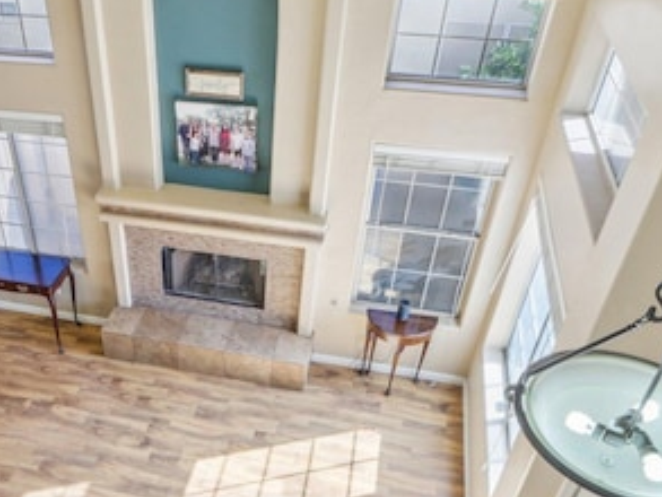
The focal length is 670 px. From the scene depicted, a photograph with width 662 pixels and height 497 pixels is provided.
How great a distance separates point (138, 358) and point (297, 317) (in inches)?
58.0

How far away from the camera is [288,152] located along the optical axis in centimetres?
532

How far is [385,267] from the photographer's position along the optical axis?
230 inches

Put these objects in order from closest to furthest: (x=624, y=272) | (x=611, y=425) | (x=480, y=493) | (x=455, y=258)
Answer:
(x=611, y=425)
(x=624, y=272)
(x=480, y=493)
(x=455, y=258)

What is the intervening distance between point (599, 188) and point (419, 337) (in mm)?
2067

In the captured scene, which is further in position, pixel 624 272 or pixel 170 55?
pixel 170 55

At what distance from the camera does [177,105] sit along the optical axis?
5239 mm

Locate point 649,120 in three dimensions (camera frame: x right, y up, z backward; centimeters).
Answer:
(128, 50, -318)

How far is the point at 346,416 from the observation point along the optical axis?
5627 mm

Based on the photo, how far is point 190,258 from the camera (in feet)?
19.3

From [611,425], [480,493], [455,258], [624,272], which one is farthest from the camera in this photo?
[455,258]

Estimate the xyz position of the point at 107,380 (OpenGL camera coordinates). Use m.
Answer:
(-1.98, -1.17, -5.61)

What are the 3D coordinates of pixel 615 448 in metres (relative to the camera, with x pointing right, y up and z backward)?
(0.64, -0.47, -1.66)

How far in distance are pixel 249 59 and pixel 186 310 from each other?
2.27 meters

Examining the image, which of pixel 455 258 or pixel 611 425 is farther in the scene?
pixel 455 258

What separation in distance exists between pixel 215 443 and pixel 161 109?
8.82 ft

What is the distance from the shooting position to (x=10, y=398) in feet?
17.3

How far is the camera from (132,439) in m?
5.09

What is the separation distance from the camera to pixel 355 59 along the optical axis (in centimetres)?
490

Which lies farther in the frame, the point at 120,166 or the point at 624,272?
the point at 120,166

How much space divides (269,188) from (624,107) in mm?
2507

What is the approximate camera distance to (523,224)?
5291 mm

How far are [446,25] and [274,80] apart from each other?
3.93ft
